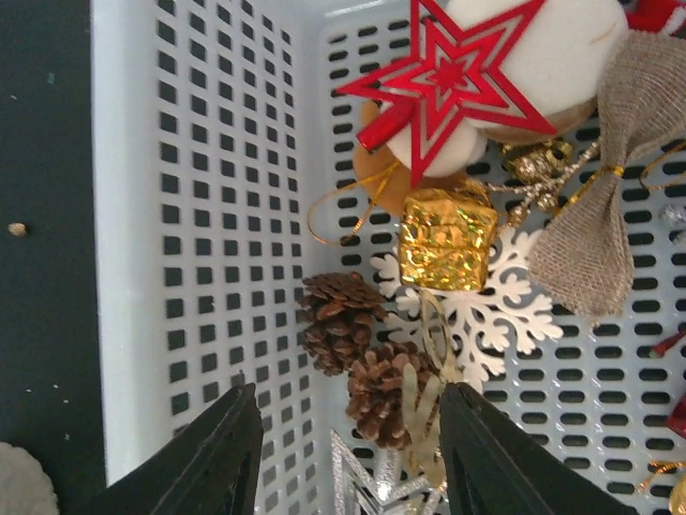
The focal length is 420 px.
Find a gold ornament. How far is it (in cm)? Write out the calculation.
Location: (448, 225)
Edge pixels: (438, 289), (454, 191)
Apparent size = sqrt((454 - 438)**2 + (289 - 191)**2) = 99 px
True size ~ 3.9 cm
Distance from the camera = focal length * true size / apparent size = 420 * 3.9 / 99 = 16.5 cm
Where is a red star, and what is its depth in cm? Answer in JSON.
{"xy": [451, 79], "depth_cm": 17.4}
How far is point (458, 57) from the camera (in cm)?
17.4
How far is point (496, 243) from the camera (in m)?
0.190
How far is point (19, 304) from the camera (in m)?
0.272
